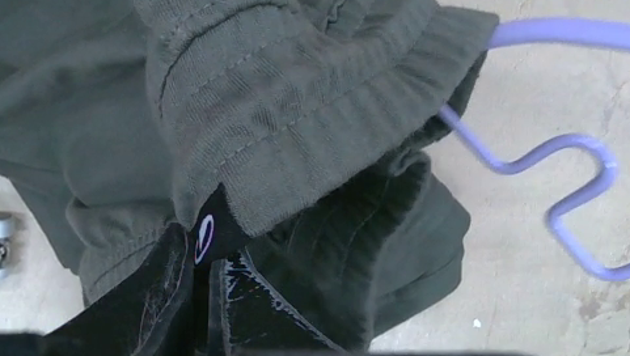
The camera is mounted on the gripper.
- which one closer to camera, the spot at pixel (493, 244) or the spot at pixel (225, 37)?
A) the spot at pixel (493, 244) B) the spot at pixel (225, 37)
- B
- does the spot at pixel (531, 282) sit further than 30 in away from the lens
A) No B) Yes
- A
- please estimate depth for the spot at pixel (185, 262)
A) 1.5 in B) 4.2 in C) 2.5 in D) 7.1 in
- B
